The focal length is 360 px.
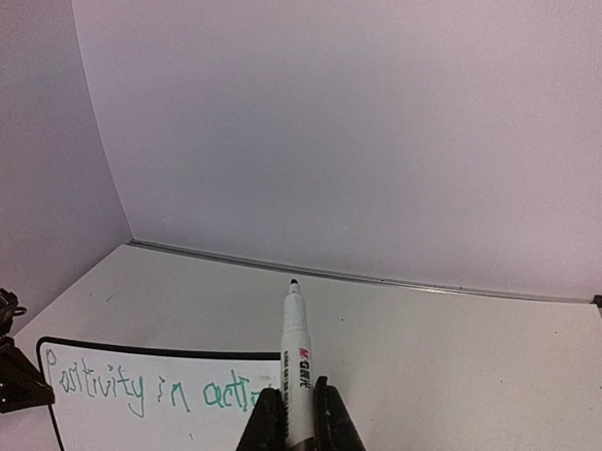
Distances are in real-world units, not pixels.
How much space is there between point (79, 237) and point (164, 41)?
517 millimetres

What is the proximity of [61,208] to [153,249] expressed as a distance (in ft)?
0.88

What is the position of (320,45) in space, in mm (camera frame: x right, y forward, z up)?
(30, 500, 277)

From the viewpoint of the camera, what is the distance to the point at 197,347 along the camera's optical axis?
0.53 metres

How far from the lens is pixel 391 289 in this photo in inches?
24.08

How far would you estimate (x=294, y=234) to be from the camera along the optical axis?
704mm

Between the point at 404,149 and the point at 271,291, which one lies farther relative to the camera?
the point at 271,291

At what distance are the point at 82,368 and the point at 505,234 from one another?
621 mm

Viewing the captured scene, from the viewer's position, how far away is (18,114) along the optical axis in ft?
1.86

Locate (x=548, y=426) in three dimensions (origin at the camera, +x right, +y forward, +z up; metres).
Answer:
(0.318, 0.326, -0.257)

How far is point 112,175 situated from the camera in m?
0.85

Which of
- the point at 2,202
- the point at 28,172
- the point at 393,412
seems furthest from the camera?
the point at 28,172

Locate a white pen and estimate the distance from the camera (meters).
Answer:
(296, 368), 0.094 meters

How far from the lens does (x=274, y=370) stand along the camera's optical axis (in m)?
0.26

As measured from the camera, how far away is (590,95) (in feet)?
1.21

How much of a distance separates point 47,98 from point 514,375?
3.399ft

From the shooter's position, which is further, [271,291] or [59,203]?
[59,203]

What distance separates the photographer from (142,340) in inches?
21.77
